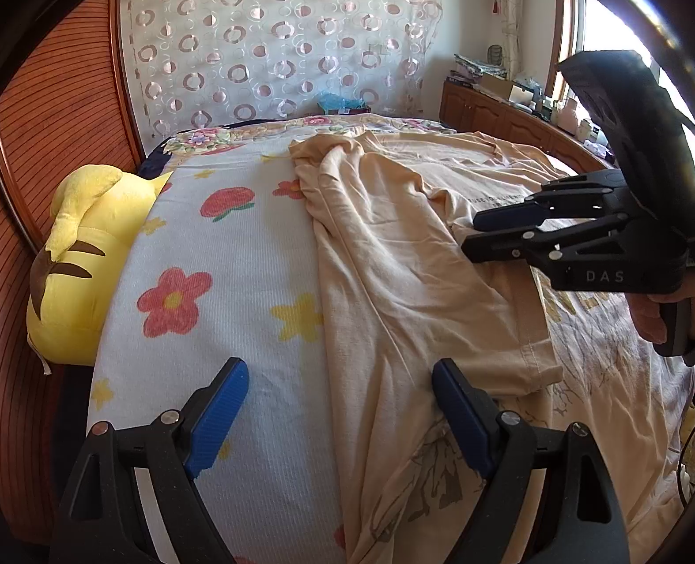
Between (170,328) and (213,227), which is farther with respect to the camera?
(213,227)

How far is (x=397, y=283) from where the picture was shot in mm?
142

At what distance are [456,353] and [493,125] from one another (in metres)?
1.810

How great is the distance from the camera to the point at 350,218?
0.569 ft

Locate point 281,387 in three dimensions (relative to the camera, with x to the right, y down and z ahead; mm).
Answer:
(-28, 45, 107)

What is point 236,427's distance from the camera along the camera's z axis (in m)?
0.094

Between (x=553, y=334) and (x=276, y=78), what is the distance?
195.3 cm

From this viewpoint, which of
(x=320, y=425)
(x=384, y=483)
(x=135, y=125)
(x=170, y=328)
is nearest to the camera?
(x=384, y=483)

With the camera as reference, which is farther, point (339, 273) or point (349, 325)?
point (339, 273)

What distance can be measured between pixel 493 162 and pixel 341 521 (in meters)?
0.368

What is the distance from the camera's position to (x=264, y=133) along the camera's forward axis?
0.994 metres

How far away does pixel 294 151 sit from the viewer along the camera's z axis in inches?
9.69

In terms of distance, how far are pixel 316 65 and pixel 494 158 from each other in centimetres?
173.9

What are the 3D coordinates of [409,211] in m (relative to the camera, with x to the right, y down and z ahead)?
(0.044, -0.050, 0.186)

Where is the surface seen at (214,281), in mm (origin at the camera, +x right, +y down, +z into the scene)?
(-77, -1, 145)

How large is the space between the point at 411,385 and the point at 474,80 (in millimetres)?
2090

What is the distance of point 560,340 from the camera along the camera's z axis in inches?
4.84

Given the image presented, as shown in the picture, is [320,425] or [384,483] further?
[320,425]

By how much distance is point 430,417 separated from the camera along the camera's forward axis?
94mm

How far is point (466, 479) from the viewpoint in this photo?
7.9 cm

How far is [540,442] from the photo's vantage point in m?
0.057

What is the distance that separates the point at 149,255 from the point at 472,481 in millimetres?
230

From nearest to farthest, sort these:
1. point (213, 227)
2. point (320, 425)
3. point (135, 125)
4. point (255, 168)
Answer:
point (320, 425) < point (213, 227) < point (255, 168) < point (135, 125)
